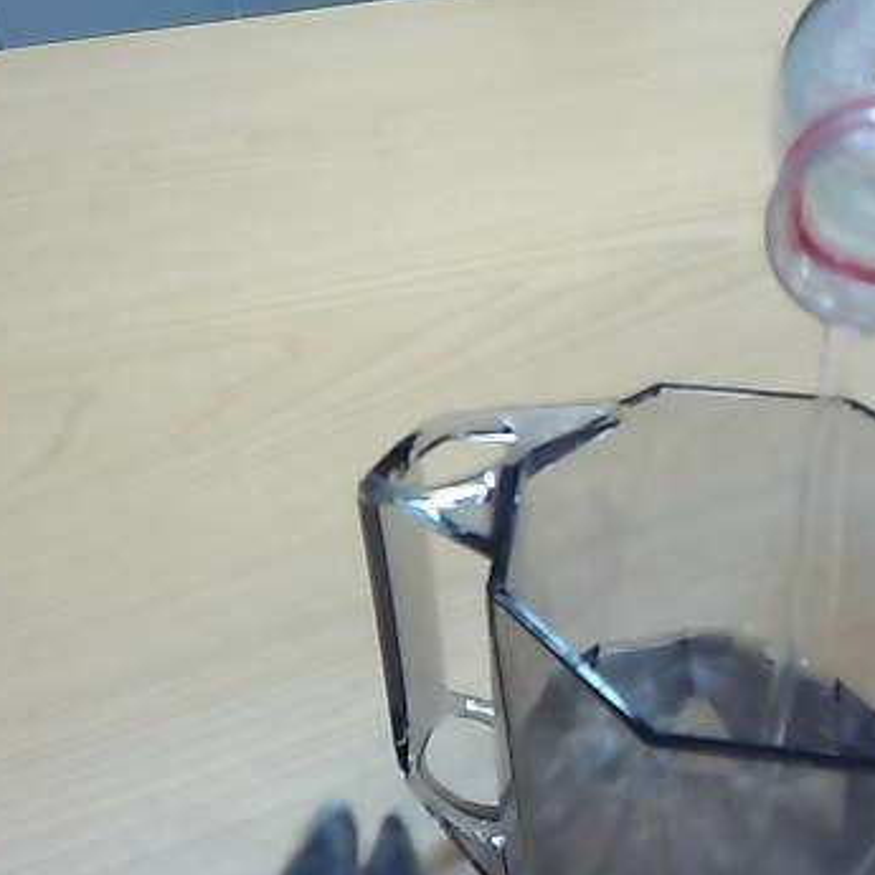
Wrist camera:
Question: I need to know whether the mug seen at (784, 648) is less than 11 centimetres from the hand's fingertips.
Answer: No.

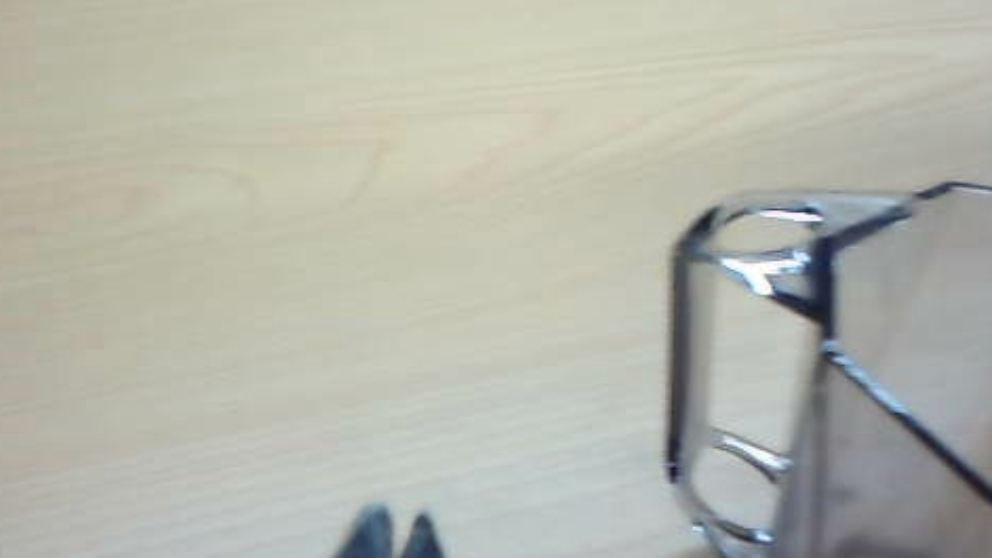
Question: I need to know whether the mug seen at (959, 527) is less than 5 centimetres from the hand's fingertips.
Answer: No.

